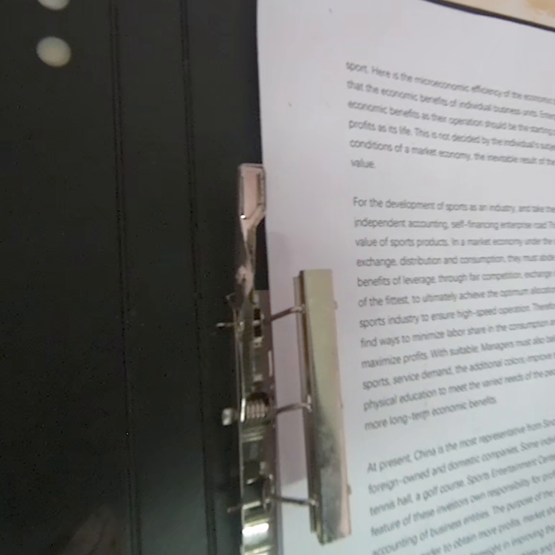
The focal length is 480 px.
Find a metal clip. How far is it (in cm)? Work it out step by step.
Position in the image: (255, 412)
Endpoints: (222, 413), (342, 404)
Size in the image = √((342 - 222)² + (413 - 404)²) = 120 px
Real size ≈ 3.5 cm
Distance = focal length × real size / size in the image = 480 × 3.5 / 120 = 14.0 cm
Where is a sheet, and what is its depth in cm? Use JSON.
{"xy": [466, 160], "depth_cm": 18.9}
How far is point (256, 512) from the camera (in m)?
0.14
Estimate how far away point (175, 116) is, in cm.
14.1
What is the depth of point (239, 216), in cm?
14.4
